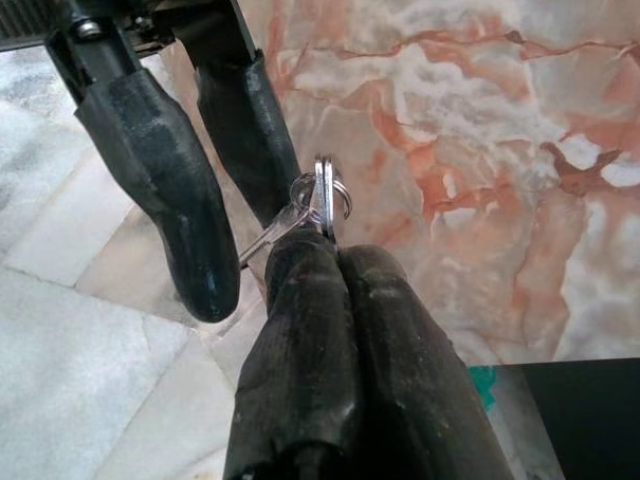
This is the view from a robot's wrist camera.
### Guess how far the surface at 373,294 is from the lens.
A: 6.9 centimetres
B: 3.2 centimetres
A

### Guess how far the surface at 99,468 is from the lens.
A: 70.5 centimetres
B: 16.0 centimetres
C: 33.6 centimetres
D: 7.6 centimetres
A

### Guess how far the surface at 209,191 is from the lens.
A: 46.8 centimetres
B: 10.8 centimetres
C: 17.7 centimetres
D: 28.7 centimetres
B

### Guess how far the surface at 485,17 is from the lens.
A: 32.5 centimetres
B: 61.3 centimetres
A

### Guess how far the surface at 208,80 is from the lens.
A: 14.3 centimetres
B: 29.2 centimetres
A

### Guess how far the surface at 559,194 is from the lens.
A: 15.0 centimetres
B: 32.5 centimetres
B

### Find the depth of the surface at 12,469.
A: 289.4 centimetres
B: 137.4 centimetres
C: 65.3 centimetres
C

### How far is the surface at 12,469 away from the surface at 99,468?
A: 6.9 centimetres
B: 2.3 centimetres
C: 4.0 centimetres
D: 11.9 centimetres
D

